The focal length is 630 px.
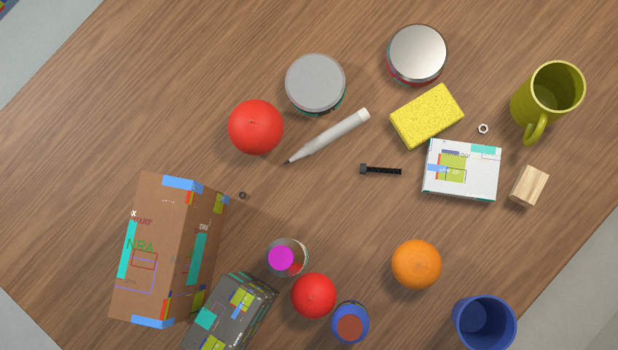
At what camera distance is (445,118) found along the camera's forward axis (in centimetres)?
85.9

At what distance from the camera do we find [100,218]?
91.1cm

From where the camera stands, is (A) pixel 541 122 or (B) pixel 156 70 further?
(B) pixel 156 70

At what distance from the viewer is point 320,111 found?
874 millimetres

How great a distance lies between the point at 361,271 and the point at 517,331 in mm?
836

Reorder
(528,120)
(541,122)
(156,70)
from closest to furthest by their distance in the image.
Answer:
(541,122) < (528,120) < (156,70)

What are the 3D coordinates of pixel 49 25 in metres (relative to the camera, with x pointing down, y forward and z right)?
(-0.412, 1.735, -0.714)

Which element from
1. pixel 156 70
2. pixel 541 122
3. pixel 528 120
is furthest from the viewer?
pixel 156 70

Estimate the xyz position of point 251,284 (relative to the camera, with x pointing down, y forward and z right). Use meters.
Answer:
(0.137, 0.792, -0.072)

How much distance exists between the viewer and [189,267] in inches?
29.67

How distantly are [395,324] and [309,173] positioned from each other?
24.0 cm

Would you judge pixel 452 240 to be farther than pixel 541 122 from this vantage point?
Yes

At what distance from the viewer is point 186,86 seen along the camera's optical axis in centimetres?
92.6

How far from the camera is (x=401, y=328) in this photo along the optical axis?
33.84 inches

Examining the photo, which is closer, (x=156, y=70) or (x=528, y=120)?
(x=528, y=120)

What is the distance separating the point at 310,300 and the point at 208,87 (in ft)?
1.13

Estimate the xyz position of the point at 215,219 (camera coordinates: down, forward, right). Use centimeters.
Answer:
(5.8, 83.7, -12.4)

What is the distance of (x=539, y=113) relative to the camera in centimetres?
79.7

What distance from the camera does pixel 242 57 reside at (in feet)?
3.03

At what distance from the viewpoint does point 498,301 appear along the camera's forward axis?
751 millimetres

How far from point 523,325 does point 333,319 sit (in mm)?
932

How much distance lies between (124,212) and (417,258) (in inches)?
16.50

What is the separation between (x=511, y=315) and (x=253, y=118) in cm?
40.6
